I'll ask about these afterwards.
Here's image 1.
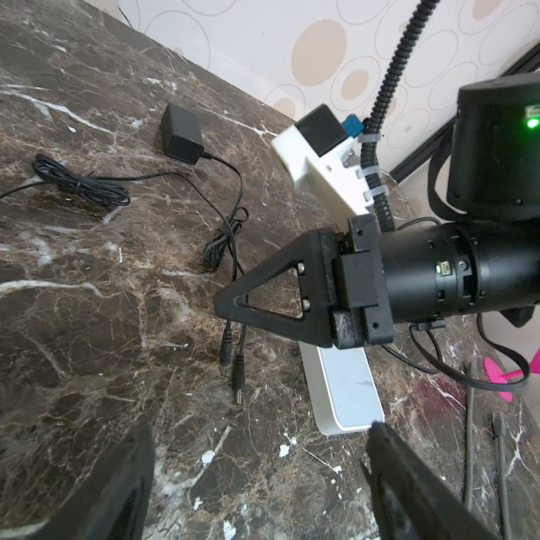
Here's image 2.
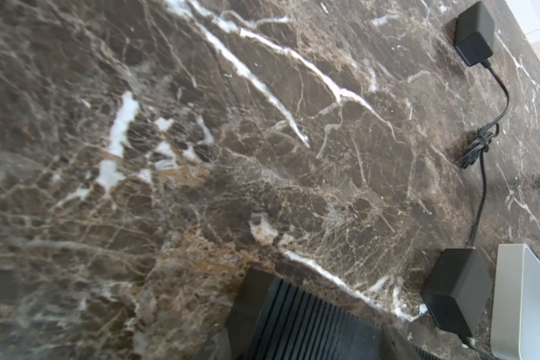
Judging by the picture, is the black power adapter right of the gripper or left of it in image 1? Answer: left
